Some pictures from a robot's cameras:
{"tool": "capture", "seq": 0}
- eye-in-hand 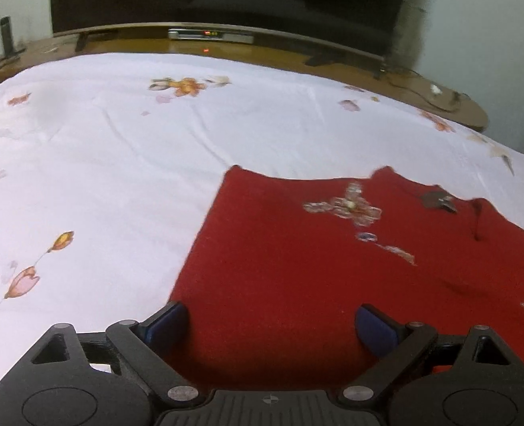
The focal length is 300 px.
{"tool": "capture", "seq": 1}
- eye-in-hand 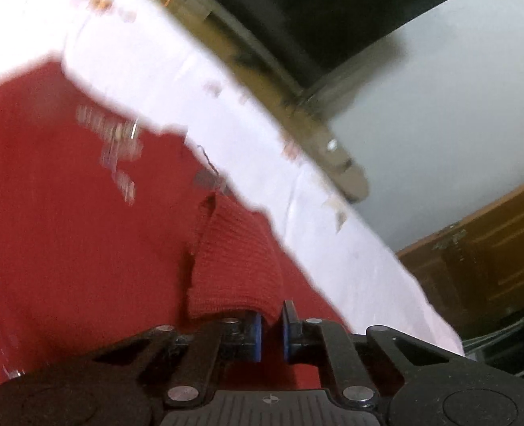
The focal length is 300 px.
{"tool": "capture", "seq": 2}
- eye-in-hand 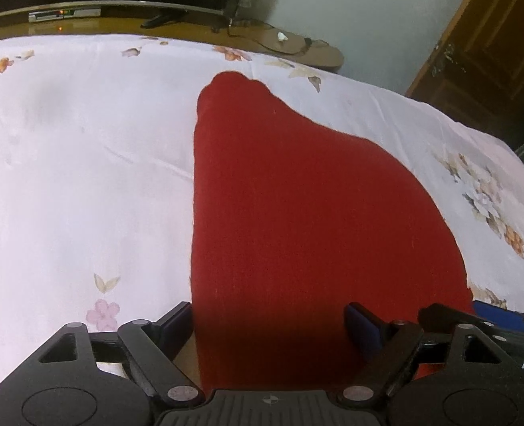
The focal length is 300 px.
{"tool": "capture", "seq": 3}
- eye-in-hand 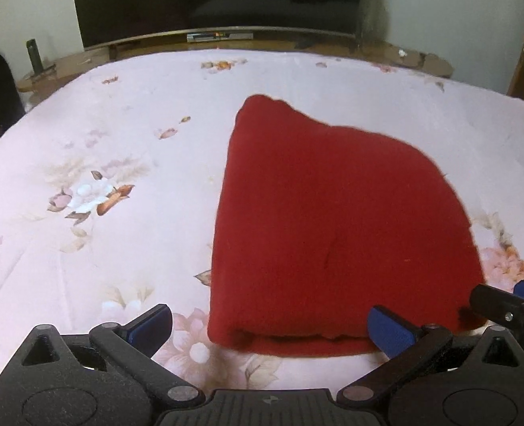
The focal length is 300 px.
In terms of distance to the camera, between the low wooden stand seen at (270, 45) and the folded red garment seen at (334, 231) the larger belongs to the low wooden stand.
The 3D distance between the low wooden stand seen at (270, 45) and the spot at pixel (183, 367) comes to 114.3 cm.
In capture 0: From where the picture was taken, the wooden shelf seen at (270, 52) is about 80.9 cm away.
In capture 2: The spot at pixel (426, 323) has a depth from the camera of 15.2 cm.
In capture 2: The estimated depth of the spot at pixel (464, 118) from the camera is 128.3 cm.
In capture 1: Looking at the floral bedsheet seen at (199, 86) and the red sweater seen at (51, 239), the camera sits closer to the red sweater.
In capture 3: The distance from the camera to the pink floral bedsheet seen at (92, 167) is 34.6 cm.
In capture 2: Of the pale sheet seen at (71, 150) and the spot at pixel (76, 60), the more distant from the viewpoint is the spot at pixel (76, 60).
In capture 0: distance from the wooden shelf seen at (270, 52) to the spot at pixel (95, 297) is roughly 85.5 cm
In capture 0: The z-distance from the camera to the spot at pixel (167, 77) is 37.2 cm.
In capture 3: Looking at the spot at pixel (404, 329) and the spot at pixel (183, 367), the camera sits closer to the spot at pixel (404, 329).
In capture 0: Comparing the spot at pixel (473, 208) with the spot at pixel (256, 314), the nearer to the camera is the spot at pixel (256, 314).
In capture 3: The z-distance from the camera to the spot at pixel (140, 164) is 34.9 cm.
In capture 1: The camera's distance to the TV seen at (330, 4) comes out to 70.8 cm.
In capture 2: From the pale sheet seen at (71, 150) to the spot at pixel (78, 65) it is 20.3 cm.
